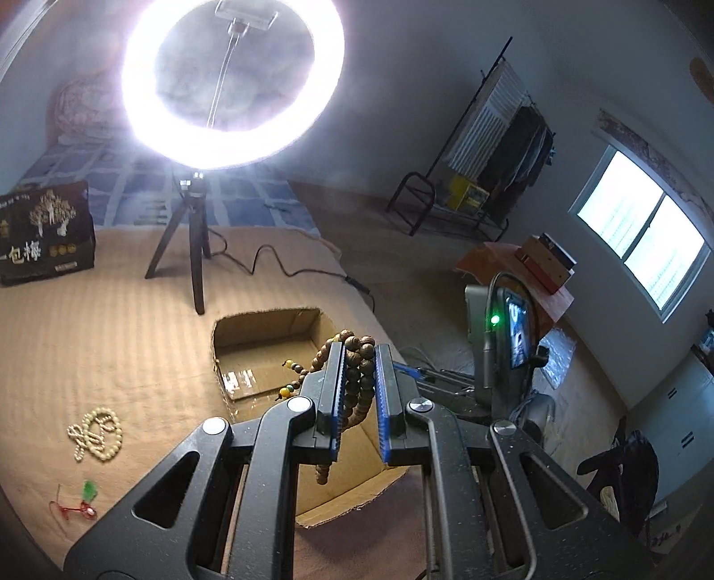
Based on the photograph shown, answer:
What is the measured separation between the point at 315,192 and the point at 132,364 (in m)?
1.653

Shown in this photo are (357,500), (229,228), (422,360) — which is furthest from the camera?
(422,360)

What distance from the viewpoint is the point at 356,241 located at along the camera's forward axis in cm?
148.7

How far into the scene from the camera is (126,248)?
366 mm

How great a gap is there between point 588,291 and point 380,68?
113.29 inches

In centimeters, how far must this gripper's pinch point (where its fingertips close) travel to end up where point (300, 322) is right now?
28.3

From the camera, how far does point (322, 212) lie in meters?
1.573

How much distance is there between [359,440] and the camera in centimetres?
32.4

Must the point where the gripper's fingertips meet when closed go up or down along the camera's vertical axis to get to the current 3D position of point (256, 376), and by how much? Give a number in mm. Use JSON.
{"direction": "down", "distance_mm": 91}

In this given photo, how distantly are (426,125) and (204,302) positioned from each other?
209.9 centimetres

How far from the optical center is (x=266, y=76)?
23.3cm

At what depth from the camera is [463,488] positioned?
45 millimetres

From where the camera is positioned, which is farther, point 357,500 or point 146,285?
point 146,285

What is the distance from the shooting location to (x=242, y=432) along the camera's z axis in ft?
0.219

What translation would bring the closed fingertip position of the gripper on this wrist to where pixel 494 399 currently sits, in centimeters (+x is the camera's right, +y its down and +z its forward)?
(8.1, 3.5, 0.8)

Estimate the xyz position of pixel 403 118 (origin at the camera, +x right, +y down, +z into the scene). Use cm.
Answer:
(33.4, -120.2, 174.8)

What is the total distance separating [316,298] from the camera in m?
0.514

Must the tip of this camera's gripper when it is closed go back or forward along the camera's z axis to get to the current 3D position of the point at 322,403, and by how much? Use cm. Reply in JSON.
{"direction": "back", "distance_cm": 5.1}

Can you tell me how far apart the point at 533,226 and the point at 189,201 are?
3.187 meters

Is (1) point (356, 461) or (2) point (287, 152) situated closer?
(1) point (356, 461)

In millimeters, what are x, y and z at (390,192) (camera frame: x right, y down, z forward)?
(275, -750, 2236)

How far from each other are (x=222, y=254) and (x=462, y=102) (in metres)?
2.234

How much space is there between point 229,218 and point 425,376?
55.9 centimetres

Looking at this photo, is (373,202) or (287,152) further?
(373,202)

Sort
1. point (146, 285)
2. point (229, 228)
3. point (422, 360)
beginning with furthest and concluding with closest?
point (422, 360) → point (229, 228) → point (146, 285)

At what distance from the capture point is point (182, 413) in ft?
0.817

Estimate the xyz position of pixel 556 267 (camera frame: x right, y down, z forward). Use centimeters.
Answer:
(129.7, -9.5, 146.1)
